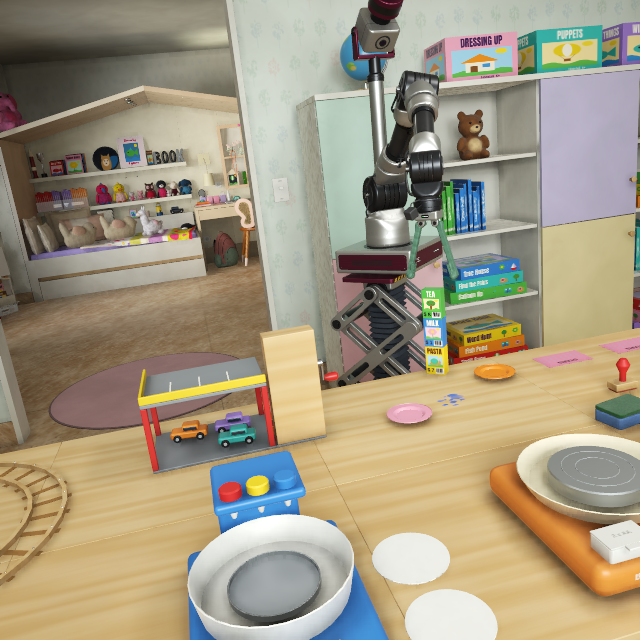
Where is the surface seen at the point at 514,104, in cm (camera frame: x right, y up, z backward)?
(99.3, 110.1, -297.6)

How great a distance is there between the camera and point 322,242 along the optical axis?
286.1 centimetres

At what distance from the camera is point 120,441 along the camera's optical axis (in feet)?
4.37

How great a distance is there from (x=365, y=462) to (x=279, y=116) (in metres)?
2.24

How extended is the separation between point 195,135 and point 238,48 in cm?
533.3

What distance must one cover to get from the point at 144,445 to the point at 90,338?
3935 mm

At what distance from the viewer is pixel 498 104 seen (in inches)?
122.80

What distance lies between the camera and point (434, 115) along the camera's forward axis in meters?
1.47

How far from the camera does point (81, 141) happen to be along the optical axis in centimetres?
754.5

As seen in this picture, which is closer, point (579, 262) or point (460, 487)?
point (460, 487)

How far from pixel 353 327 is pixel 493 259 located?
1.35m

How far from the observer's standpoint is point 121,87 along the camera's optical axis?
298.09 inches

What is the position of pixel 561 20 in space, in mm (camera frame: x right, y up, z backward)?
(1303, 1616, -3145)

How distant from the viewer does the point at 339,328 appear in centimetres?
204.4

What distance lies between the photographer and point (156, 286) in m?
6.94

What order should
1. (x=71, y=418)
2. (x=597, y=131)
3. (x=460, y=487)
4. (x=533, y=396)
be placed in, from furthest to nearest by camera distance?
(x=71, y=418) → (x=597, y=131) → (x=533, y=396) → (x=460, y=487)

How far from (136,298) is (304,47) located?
414.2 cm

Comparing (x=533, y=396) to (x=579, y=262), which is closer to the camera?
(x=533, y=396)

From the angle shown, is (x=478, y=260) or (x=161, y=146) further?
(x=161, y=146)

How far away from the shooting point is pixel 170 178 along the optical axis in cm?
790.1

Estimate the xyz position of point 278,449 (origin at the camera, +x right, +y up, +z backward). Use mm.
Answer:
(-86, -269, -1209)

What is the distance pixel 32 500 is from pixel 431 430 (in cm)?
79.3

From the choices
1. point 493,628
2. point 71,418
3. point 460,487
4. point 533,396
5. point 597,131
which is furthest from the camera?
point 71,418
